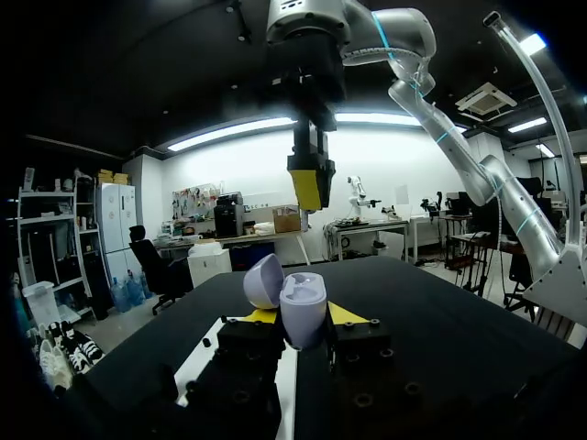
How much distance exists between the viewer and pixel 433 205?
2.55 metres

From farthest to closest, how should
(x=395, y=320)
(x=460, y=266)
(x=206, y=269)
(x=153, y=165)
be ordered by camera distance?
1. (x=153, y=165)
2. (x=460, y=266)
3. (x=206, y=269)
4. (x=395, y=320)

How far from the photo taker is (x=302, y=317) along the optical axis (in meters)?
0.09

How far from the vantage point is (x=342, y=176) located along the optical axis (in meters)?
3.08

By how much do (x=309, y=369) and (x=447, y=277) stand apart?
102.37 inches

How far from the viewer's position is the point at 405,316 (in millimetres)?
280

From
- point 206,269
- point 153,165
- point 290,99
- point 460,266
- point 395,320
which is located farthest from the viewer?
point 153,165

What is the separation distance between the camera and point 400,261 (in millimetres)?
593

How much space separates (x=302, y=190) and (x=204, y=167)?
365.9 centimetres

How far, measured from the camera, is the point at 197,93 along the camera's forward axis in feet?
7.36

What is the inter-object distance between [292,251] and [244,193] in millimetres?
1253

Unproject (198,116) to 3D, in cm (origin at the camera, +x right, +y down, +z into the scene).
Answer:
(-187.3, -197.3, 253.2)

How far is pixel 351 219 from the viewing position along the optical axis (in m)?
2.58

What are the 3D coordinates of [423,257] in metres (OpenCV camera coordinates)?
(2.120, 0.478, 3.060)

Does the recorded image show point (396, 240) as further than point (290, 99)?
Yes

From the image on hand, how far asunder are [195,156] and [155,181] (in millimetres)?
1001

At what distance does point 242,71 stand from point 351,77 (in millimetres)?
1715

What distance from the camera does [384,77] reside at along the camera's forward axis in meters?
2.27

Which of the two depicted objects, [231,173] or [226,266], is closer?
[226,266]

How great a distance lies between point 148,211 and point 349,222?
137.36 inches

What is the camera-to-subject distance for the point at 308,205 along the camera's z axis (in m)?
0.17

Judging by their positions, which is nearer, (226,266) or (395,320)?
(395,320)

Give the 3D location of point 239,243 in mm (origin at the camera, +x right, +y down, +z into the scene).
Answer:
(-1016, 189, 2811)
